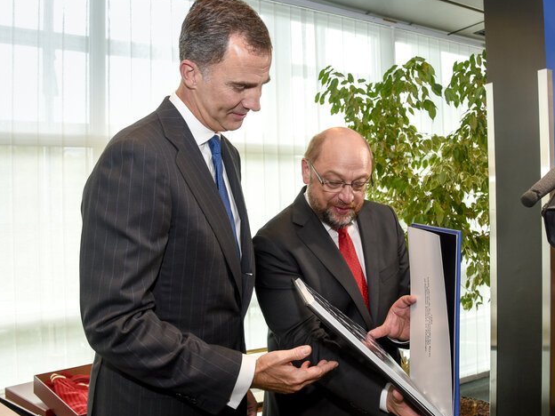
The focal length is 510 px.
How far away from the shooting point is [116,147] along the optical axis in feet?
3.31

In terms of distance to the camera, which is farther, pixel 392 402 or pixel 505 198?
pixel 505 198

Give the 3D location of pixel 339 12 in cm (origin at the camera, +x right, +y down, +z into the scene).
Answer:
(53, -169, 440)

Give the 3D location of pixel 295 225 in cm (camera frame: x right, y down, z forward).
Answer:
(6, 6, 163)

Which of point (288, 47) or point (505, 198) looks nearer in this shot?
point (505, 198)

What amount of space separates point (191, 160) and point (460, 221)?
6.06 feet

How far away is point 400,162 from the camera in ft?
8.98

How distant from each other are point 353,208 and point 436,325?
643 mm

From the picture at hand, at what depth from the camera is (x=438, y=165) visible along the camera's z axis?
2552 mm

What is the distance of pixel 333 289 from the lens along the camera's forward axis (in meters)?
1.54

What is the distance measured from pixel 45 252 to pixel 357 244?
2.29 meters

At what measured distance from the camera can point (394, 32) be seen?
4.78m

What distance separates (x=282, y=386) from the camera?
1.10m

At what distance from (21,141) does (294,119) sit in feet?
6.74

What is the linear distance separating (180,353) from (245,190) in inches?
119

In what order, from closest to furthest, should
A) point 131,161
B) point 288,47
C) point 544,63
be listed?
1. point 131,161
2. point 544,63
3. point 288,47

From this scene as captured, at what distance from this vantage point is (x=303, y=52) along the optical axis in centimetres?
421

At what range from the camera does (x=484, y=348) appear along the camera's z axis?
500 centimetres

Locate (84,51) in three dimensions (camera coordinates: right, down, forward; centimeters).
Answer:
(-126, -102, 331)

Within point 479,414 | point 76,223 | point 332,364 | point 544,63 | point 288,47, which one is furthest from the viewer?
point 288,47

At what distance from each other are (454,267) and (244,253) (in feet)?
1.68

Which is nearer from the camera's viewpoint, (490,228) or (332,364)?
(332,364)

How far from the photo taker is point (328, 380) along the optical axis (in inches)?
55.4
